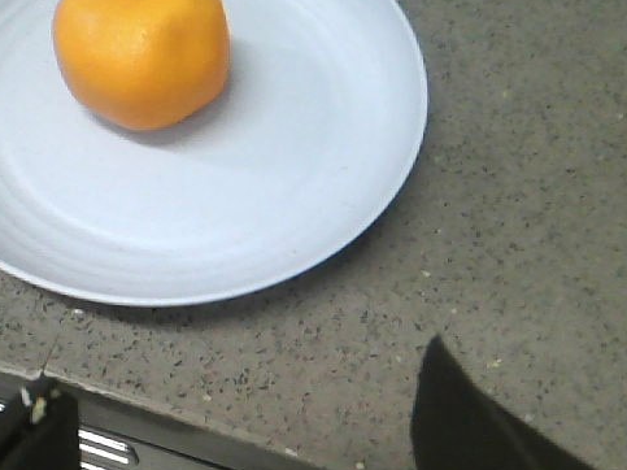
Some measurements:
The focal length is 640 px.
State which way the plate at column 212, row 207 must move sideways for it to be horizontally centred in the photo. right
In this image, which way should the gripper move vertically to get farther from the orange at column 139, row 25? Answer up or down. down
As the frame is displayed, does the plate at column 212, row 207 sit down or up from the orange at column 139, row 25? down
which side of the image does the orange at column 139, row 25 need to move toward to line up with the gripper? right
